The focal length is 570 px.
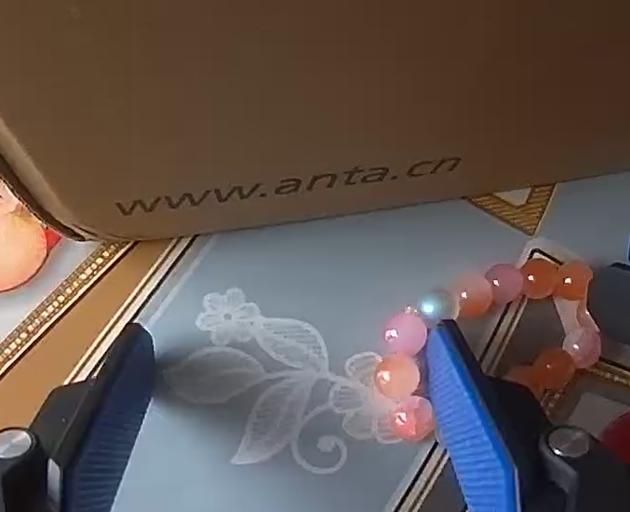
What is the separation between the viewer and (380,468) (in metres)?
0.121

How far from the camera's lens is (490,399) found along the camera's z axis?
9.3 cm

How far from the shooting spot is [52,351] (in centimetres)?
12.5

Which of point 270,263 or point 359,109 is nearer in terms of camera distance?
point 359,109

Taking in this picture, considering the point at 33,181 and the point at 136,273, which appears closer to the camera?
the point at 33,181

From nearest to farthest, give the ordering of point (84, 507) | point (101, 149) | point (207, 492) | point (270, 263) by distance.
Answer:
point (84, 507)
point (101, 149)
point (207, 492)
point (270, 263)

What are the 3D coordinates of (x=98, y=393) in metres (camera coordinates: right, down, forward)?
(-0.037, 0.024, 0.092)

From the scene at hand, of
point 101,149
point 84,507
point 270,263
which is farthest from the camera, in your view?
point 270,263

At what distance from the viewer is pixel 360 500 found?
0.388ft

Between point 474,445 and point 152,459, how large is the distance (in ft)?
0.229

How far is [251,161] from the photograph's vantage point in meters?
0.108

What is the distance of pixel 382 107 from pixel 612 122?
0.063 metres

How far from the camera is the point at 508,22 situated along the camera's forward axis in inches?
3.13

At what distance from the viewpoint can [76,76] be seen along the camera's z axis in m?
0.075

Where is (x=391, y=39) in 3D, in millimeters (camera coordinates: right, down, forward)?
(12, -32, 80)

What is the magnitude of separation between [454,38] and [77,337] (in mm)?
105

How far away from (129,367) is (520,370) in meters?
0.088

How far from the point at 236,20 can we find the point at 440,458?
0.331 ft

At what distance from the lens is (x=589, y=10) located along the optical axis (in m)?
0.079

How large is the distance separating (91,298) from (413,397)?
3.11 inches

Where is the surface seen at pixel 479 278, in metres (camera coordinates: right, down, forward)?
(0.040, 0.006, 0.137)

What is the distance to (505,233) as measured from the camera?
144mm

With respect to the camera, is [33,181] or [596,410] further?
[596,410]
